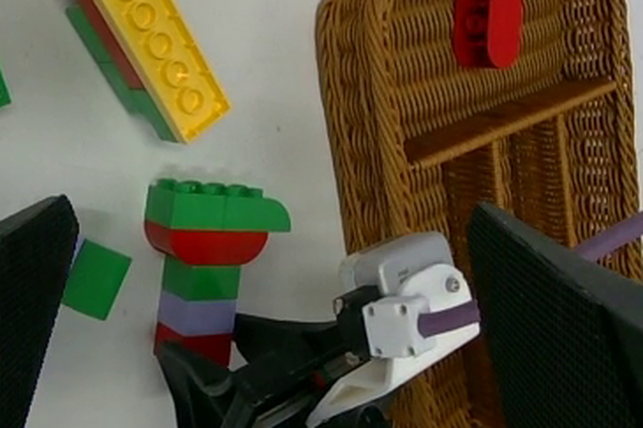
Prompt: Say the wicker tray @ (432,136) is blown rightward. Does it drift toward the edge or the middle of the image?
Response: the edge

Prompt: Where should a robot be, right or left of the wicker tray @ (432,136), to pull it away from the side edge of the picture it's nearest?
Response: left

